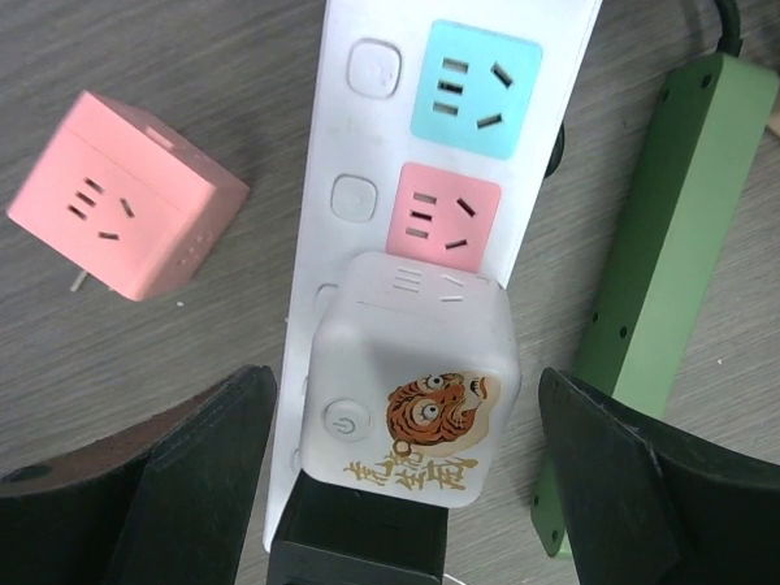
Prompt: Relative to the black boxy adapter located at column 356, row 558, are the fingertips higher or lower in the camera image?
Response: higher

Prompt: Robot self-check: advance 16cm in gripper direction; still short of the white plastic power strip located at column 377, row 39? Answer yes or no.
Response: no

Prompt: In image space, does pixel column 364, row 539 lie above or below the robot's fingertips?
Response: below

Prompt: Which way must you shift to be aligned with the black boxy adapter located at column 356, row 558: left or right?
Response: left

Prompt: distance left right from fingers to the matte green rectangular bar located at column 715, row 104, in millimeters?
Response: right 128mm

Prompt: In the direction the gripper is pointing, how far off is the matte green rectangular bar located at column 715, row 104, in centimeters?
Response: 11.8cm

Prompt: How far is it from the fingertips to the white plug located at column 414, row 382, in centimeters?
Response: 2.2cm

